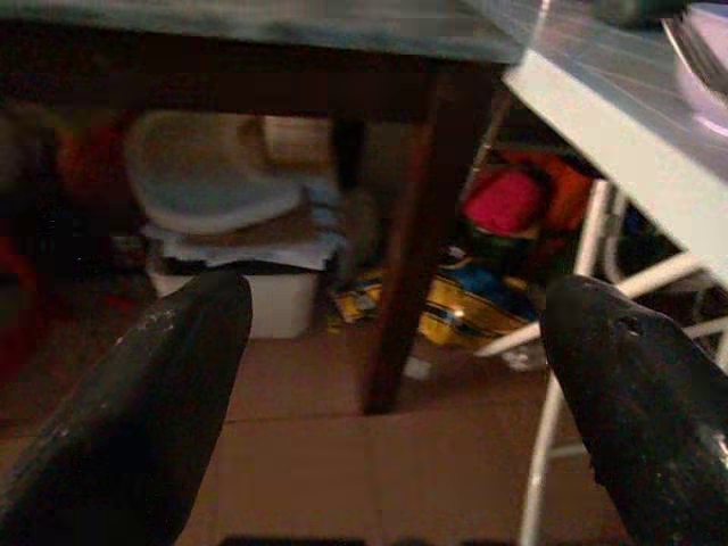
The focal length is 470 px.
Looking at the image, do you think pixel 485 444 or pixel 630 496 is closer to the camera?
pixel 630 496

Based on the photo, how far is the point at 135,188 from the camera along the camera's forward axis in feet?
2.78

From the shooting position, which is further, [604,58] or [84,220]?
[84,220]

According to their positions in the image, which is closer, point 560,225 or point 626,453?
point 626,453

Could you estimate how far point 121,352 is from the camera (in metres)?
0.07

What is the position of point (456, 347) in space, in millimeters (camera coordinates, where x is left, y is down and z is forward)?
(-176, 149, 913)

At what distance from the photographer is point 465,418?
927 millimetres

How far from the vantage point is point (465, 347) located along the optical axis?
0.91 metres

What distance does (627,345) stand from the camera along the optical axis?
0.07 m

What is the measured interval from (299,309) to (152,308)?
0.88 meters

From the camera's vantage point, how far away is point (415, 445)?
2.857ft

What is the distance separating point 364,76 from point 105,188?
0.73m

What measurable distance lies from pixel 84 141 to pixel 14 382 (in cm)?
46.7

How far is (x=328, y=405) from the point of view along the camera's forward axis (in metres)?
0.90

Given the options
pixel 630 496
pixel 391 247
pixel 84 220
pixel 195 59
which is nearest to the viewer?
pixel 630 496

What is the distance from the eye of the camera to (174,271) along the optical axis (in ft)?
2.68

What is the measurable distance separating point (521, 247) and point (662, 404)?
3.140 feet

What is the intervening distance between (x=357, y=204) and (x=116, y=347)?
0.96 metres

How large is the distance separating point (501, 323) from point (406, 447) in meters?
0.29

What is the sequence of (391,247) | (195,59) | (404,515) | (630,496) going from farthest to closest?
(404,515) > (391,247) > (195,59) > (630,496)

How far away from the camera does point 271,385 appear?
91.3cm

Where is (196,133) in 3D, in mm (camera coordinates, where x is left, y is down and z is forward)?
(363, -293, 976)

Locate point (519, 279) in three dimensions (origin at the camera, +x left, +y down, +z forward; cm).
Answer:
(-33.7, 1.6, 102.8)
